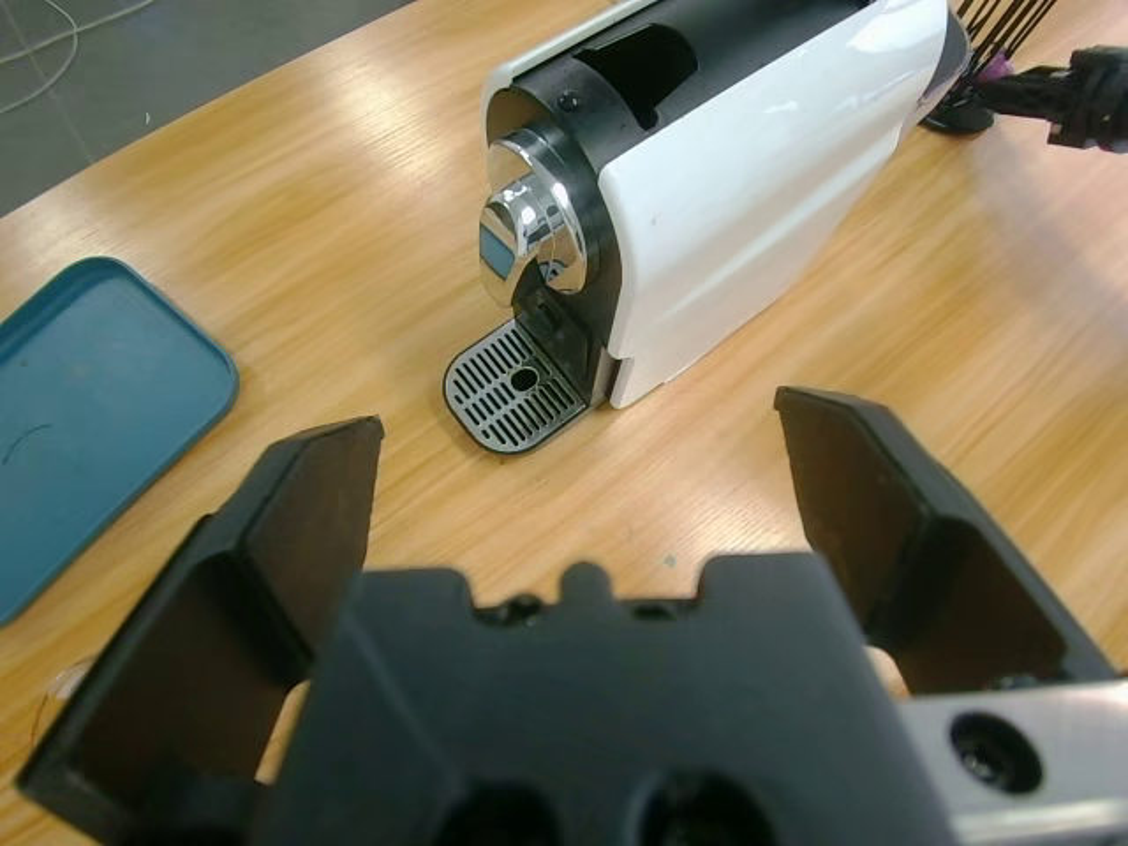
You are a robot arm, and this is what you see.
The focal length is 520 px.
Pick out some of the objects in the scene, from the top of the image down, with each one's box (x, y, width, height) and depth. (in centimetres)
- white coffee machine: [444, 0, 524, 453]; 18.1 cm
- blue plastic tray: [0, 257, 238, 367]; 36.0 cm

